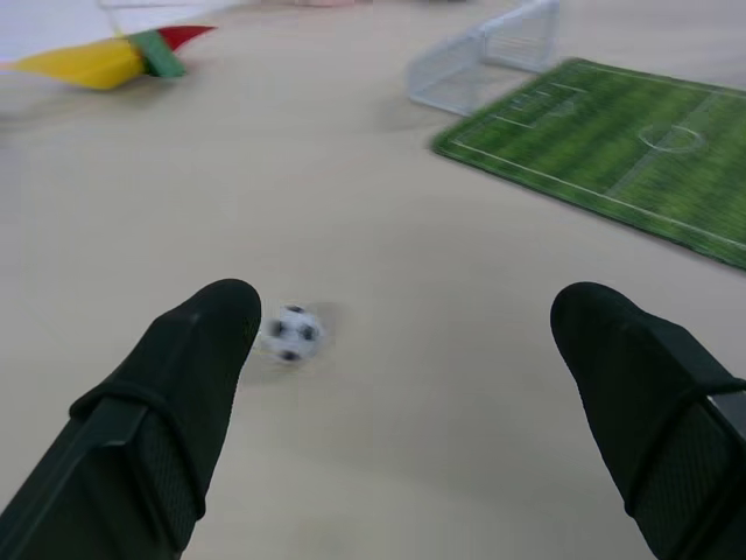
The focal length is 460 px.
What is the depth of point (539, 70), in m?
0.38
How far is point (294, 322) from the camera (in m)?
0.18
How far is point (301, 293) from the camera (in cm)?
21.2
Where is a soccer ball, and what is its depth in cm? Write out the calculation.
Position in the image: (294, 335)
Edges: (272, 353), (315, 319)
Apparent span = sqrt((315 - 272)^2 + (353 - 319)^2) = 55 px
Physical span: about 2.1 cm
Depth = focal length * physical span / apparent span = 460 * 2.1 / 55 = 17.6 cm
